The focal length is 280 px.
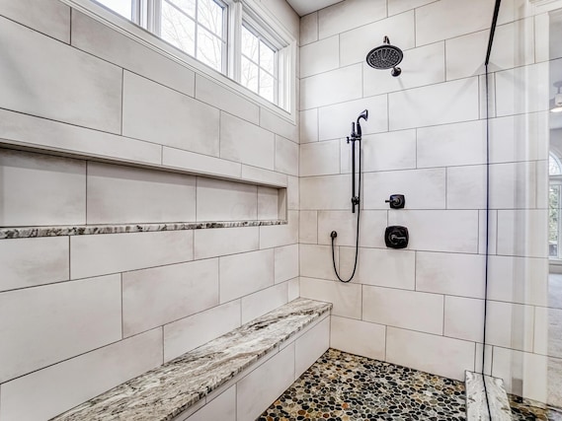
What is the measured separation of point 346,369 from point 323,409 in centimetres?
49

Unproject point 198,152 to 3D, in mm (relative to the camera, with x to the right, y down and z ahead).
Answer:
(-474, -335, 1659)

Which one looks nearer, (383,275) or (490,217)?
(490,217)

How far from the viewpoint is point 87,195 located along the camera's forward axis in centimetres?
125

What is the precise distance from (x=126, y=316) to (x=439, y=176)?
2.05 meters

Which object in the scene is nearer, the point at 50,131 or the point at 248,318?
the point at 50,131

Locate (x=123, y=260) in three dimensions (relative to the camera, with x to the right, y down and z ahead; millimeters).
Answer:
(-714, 230, 1330)

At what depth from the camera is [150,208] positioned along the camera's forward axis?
1483 mm

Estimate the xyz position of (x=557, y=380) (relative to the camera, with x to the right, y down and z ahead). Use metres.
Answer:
(1.37, 0.84, 1.35)

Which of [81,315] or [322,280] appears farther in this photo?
[322,280]

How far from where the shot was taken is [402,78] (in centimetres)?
210

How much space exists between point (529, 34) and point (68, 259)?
2546mm

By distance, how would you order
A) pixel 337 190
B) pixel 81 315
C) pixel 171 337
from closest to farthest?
pixel 81 315, pixel 171 337, pixel 337 190

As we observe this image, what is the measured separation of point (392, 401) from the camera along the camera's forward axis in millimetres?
1693

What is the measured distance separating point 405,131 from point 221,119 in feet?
4.37

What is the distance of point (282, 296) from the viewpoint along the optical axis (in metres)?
2.38

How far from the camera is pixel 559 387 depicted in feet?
4.32

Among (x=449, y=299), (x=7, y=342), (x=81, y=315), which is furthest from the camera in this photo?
(x=449, y=299)

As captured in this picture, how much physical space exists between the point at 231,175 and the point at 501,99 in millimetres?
1768

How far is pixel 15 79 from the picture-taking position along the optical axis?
1032mm

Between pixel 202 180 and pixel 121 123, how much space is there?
0.55m

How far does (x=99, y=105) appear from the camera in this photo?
1.24 meters

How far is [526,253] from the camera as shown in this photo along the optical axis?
154 cm
